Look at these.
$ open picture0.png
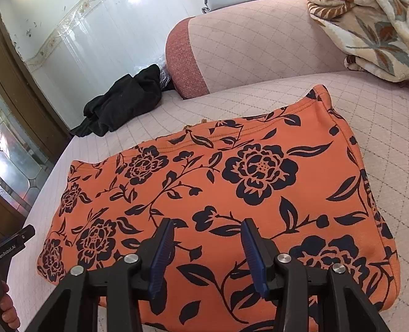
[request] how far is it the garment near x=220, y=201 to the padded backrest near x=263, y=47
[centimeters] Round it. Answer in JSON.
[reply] {"answer_cm": 39}
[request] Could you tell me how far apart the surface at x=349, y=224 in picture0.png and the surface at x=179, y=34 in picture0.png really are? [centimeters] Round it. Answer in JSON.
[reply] {"answer_cm": 55}
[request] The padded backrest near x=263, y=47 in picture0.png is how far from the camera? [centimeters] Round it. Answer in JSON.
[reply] {"answer_cm": 37}
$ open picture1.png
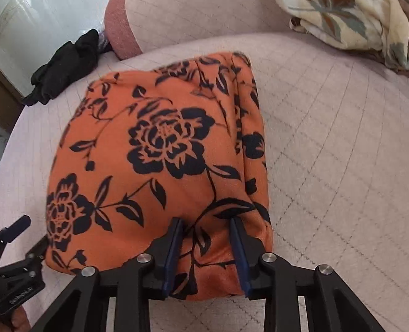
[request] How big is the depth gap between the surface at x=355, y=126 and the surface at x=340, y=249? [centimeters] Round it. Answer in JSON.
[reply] {"answer_cm": 5}
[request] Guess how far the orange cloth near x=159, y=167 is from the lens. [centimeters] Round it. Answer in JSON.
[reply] {"answer_cm": 13}
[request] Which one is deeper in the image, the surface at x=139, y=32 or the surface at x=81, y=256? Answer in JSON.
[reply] {"answer": "surface at x=139, y=32"}
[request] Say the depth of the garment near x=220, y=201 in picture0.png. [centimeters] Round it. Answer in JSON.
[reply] {"answer_cm": 18}
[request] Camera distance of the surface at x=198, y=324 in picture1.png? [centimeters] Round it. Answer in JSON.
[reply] {"answer_cm": 12}
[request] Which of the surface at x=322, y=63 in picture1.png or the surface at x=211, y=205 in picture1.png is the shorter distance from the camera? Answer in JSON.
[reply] {"answer": "surface at x=211, y=205 in picture1.png"}
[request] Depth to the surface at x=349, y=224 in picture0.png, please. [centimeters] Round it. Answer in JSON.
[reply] {"answer_cm": 11}
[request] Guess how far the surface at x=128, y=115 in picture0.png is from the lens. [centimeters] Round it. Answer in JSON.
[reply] {"answer_cm": 45}
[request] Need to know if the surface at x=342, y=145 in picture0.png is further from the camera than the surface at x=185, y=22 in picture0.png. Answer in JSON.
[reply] {"answer": false}
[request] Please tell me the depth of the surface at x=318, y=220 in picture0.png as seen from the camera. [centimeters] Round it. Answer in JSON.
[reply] {"answer_cm": 13}
